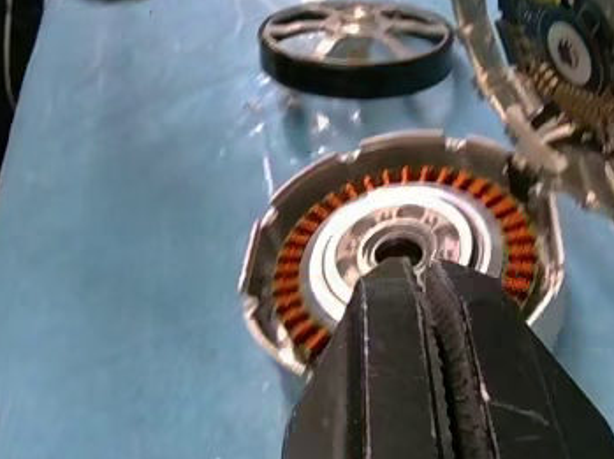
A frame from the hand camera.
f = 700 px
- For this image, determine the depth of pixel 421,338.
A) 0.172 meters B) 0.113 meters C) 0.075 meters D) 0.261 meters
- C)
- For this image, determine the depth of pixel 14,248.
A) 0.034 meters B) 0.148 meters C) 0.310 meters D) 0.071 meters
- C)
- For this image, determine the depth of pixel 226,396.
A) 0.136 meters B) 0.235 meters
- B)
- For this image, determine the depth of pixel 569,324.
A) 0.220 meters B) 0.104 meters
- A)
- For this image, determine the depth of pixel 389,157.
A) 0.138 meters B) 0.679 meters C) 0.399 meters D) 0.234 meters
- D)
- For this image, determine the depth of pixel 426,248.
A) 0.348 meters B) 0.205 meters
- B)
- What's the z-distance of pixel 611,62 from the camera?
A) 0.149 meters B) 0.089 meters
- A)
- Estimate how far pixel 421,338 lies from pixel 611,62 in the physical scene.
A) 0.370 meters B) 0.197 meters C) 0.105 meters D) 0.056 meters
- C)
